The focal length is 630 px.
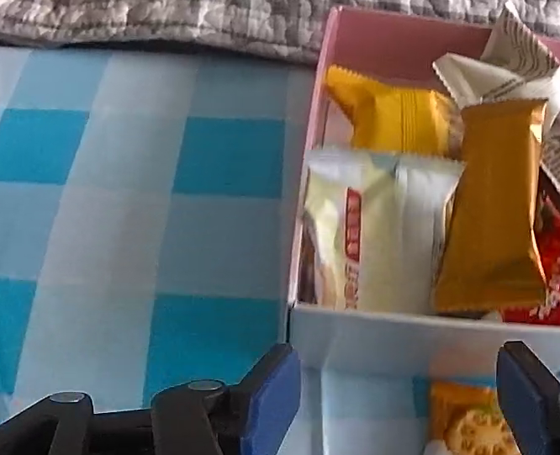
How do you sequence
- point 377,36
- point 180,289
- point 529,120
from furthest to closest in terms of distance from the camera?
point 377,36 → point 180,289 → point 529,120

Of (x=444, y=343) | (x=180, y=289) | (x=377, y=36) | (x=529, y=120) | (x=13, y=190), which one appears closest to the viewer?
(x=444, y=343)

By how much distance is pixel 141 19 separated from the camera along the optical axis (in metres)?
0.360

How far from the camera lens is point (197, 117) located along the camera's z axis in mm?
344

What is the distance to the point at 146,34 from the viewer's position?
0.356 metres

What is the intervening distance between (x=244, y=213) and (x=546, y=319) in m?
0.150

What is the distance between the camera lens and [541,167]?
10.06 inches

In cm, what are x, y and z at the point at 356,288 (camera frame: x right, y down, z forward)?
(3.0, 2.4, 24.4)

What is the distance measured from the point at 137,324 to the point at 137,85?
0.155 meters

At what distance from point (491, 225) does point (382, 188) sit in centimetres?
4.5

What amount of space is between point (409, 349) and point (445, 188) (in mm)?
64

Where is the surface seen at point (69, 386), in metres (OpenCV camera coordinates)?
(-0.090, 0.065, 0.247)

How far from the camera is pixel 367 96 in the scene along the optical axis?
29.0cm

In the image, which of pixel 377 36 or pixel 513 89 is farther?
pixel 377 36

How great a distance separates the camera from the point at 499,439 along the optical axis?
8.71 inches

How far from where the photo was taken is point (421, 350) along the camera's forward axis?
0.230 meters

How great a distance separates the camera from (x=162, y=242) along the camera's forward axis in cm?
29.3

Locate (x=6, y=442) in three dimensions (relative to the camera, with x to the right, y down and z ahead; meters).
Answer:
(-0.043, 0.032, 0.086)

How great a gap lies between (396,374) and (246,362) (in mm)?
62

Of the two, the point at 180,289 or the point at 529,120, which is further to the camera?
the point at 180,289

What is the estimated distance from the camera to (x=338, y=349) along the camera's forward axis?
0.237 metres

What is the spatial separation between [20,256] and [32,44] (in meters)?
0.164
